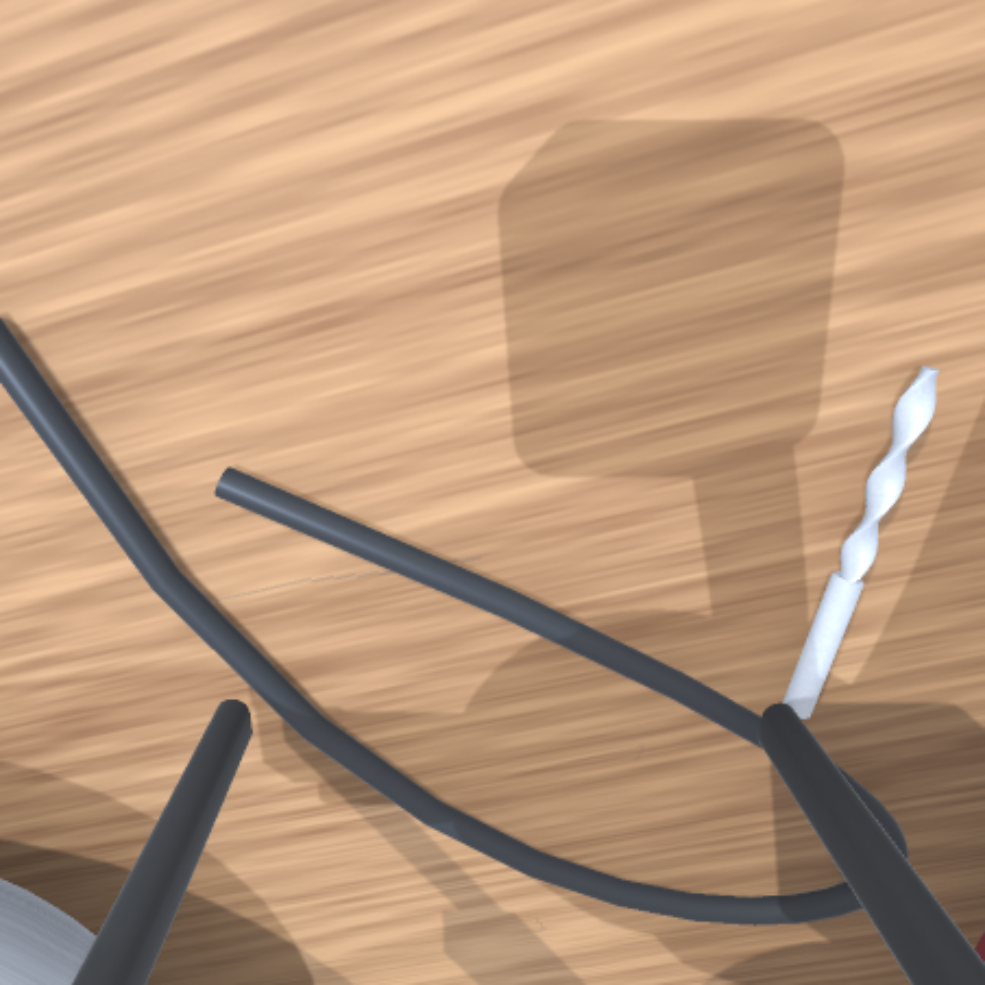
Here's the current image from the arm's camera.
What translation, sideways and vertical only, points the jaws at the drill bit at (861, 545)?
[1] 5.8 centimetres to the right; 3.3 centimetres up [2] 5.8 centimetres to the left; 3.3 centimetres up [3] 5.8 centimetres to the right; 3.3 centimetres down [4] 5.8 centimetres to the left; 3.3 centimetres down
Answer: 1
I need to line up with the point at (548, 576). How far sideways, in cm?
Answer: 0.7 centimetres to the right
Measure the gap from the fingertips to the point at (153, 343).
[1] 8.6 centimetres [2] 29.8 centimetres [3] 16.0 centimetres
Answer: 1
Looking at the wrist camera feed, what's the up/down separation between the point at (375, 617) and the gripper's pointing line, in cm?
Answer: 1.6 centimetres up
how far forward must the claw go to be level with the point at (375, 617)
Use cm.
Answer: 0.8 centimetres
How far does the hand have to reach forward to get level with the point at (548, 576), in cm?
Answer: 0.7 centimetres
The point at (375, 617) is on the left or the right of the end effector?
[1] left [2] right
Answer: 1
